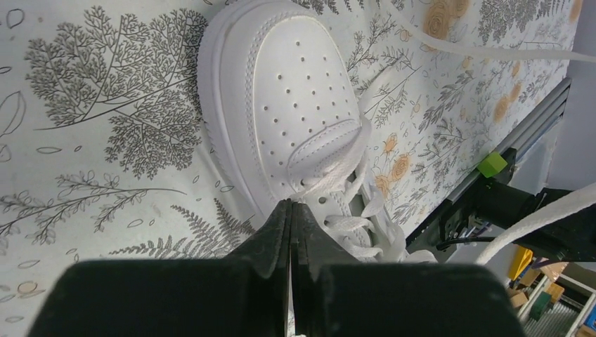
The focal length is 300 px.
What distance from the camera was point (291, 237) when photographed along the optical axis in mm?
96

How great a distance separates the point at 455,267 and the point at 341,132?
13.2 cm

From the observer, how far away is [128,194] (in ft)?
0.567

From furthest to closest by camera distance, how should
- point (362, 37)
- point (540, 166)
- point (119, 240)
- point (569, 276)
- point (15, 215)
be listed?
point (569, 276)
point (540, 166)
point (362, 37)
point (119, 240)
point (15, 215)

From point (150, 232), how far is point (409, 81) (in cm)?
25.4

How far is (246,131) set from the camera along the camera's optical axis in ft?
0.501

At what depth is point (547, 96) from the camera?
538 mm

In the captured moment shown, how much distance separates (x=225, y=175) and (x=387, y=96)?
165 millimetres

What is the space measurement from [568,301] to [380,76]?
472.7 centimetres

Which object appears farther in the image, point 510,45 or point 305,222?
point 510,45

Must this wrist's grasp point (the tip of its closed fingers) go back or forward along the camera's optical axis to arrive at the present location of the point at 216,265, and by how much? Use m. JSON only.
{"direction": "back", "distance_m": 0.117}

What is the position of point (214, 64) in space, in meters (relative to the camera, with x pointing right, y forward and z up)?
(-0.042, 0.149, 0.053)

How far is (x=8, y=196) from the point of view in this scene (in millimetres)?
142

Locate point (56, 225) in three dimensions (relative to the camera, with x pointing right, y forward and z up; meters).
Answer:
(-0.128, 0.157, -0.028)

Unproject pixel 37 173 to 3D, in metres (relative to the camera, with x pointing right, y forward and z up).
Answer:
(-0.127, 0.145, -0.001)

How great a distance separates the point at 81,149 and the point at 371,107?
215 millimetres

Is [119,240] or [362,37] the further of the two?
[362,37]

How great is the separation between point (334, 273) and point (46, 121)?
0.168 metres

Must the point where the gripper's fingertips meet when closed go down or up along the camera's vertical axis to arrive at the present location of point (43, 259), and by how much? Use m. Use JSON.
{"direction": "down", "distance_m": 0.028}

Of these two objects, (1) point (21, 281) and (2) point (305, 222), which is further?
(1) point (21, 281)

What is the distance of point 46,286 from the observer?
6.46 inches

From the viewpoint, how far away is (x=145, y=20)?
0.150m

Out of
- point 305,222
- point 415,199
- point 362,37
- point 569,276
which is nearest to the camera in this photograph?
point 305,222

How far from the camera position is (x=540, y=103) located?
1.736ft

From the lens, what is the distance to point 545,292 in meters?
3.561

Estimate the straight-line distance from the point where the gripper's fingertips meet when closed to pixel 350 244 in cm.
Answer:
4.0

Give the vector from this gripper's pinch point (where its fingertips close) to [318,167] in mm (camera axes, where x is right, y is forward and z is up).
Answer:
(12, 5, 21)
